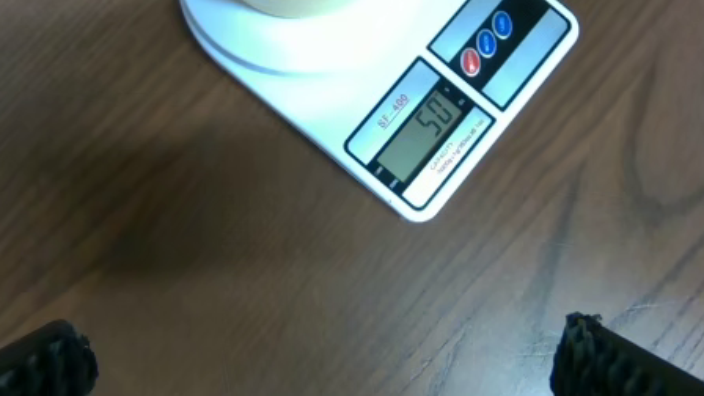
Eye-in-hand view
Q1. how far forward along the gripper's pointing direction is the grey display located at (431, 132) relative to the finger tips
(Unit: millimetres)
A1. 187

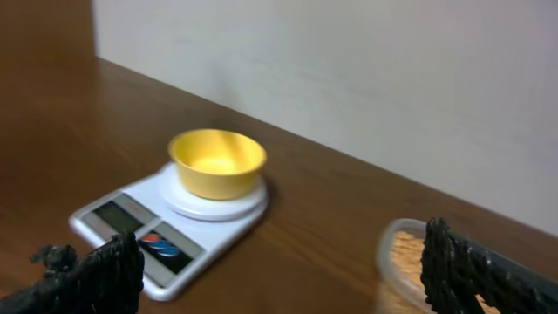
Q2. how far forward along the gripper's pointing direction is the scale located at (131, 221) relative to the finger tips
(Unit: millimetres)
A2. 182

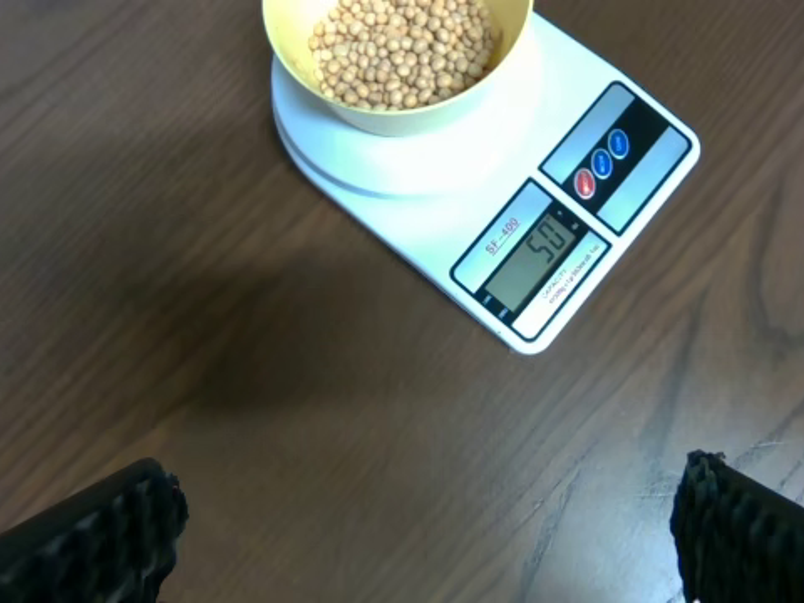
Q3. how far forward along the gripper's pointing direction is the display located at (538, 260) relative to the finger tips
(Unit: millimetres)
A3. 187

